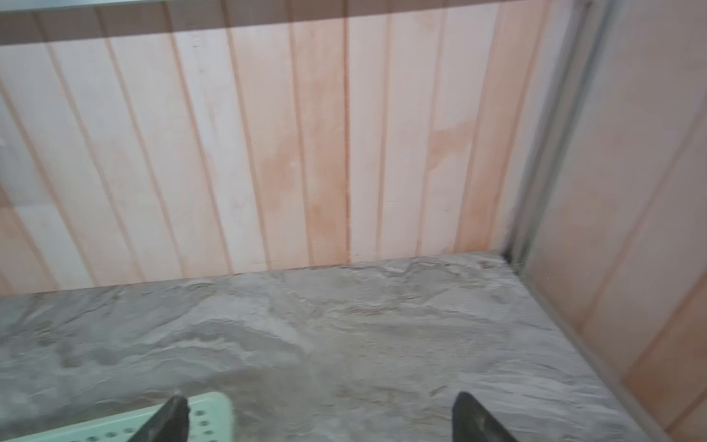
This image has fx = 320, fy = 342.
Seen from the camera, the spot at pixel (400, 171) lies at a depth of 0.487 meters.
Measured from the camera, the spot at pixel (135, 181) is 0.424 meters away.
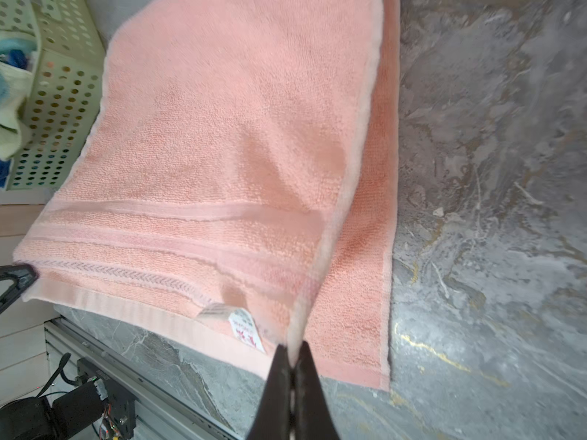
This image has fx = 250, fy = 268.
Seen from the camera, the spot at pixel (579, 50) lies at a depth of 0.128 meters.
Measured from the camera, the spot at pixel (133, 161) is 0.231 meters away.
